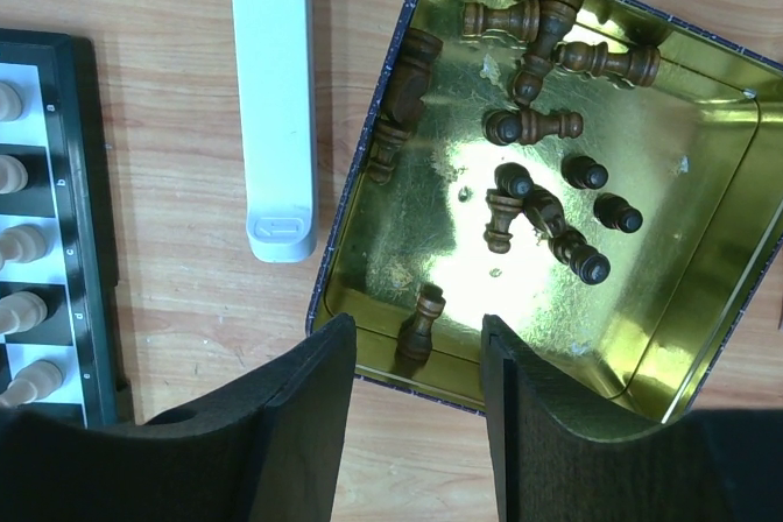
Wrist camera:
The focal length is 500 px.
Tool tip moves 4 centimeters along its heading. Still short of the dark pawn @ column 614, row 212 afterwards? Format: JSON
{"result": true}

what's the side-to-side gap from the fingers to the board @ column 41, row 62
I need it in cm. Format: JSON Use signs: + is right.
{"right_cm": -15.8}

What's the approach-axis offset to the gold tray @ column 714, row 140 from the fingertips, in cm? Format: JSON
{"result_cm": 11.6}

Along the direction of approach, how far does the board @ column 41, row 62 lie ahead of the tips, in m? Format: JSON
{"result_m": 0.113}

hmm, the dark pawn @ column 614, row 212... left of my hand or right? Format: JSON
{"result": "right"}

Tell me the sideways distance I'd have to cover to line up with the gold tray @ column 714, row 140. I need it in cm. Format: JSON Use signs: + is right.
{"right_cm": 13.7}

